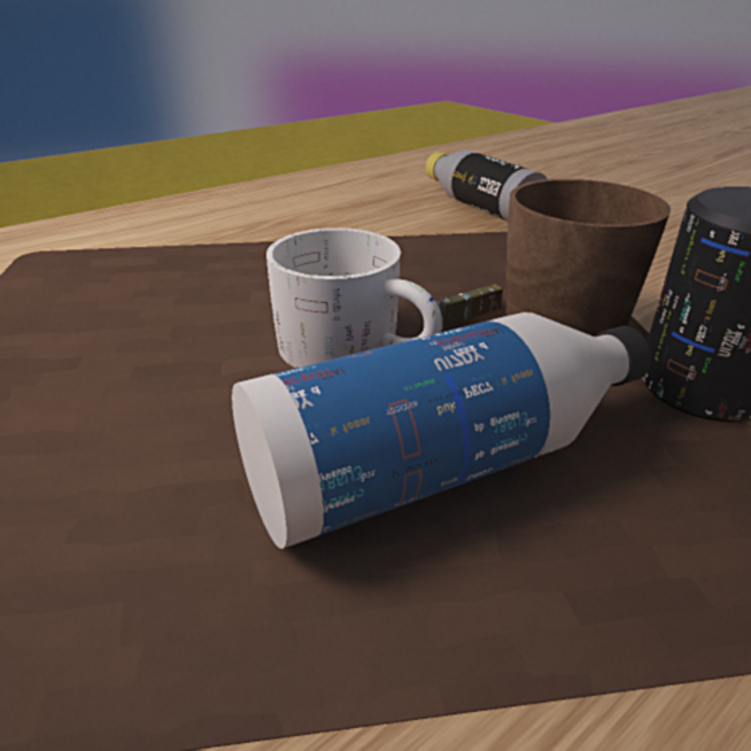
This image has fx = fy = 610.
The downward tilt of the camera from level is 33 degrees.
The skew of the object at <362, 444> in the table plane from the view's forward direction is 63 degrees.
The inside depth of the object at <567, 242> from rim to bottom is 8.6 cm.
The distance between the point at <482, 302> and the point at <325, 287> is 14.2 cm.
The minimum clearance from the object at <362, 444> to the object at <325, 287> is 3.0 cm.
